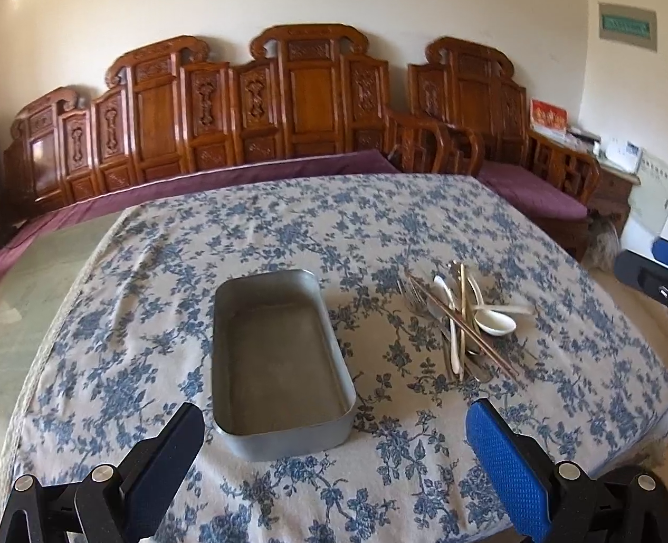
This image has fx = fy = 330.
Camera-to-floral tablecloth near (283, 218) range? Around 633 mm
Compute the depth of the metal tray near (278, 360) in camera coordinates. Around 348 mm
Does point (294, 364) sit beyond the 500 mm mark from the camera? No
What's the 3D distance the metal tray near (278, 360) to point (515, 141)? Around 1747 mm
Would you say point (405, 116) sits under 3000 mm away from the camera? Yes
